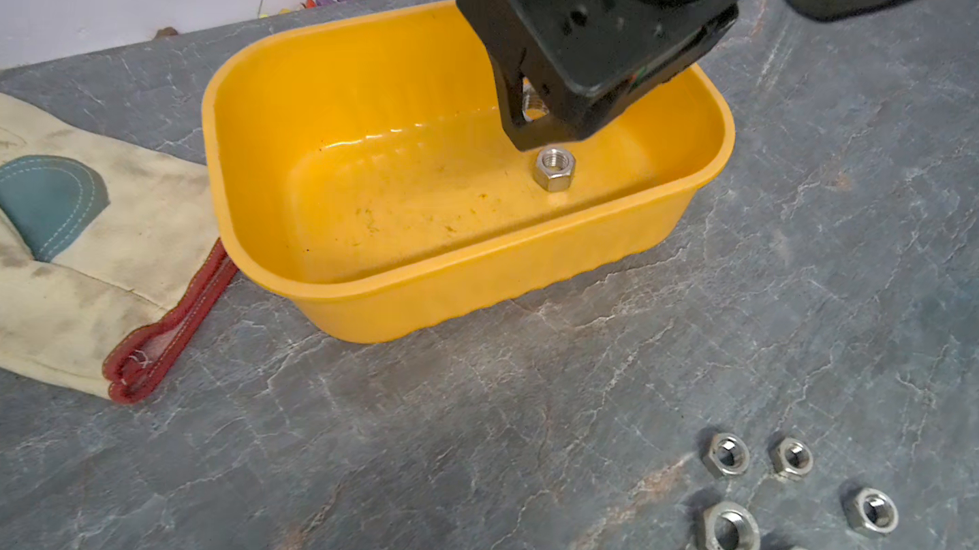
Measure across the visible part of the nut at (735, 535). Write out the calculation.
True size ≈ 2.6 cm
Edges: (702, 519), (759, 547)
Size in pixels = √((759 - 702)² + (547 - 519)²) = 64 px
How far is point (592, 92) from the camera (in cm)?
12.0
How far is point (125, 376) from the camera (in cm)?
21.0
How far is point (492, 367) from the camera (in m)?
0.239
